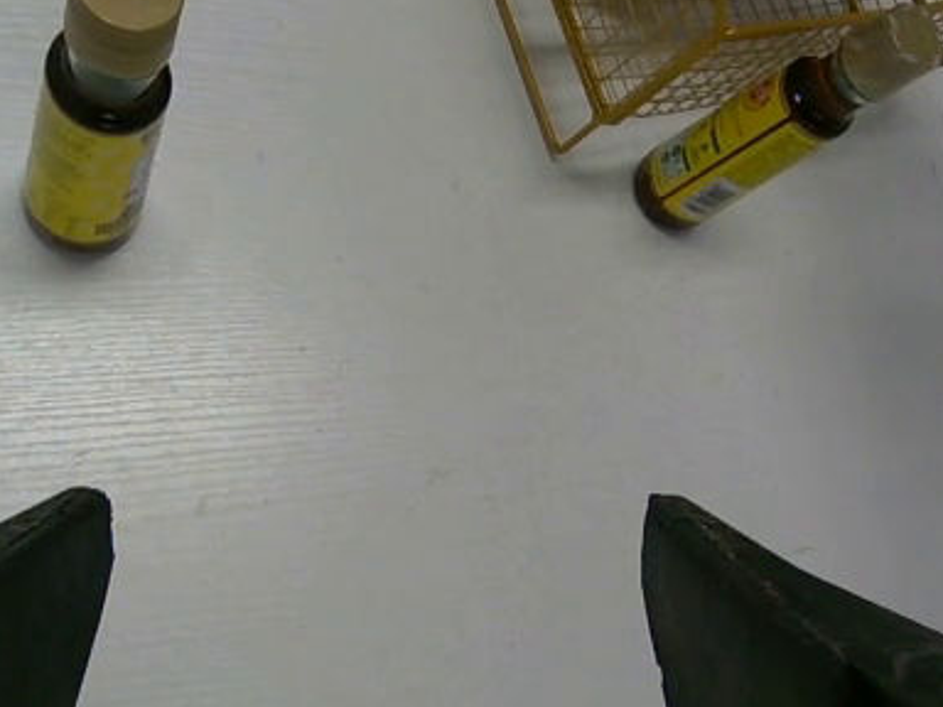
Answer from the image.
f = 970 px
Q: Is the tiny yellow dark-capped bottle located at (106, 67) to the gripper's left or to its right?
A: Easy: left.
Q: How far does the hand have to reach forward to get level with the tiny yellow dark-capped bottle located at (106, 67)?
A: 147 mm.
